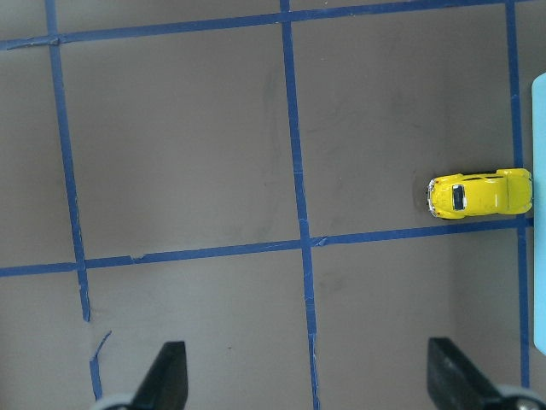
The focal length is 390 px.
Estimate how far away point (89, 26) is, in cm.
40.6
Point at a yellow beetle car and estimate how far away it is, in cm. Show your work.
Pixel: (455, 196)
Endpoints: (478, 173), (481, 214)
Span in the image = √((481 − 478)² + (214 − 173)²) = 41 px
Physical span ≈ 4.2 cm
Distance = focal length × physical span / span in the image = 390 × 4.2 / 41 = 40.0 cm
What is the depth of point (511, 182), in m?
0.400
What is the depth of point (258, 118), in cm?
41.7
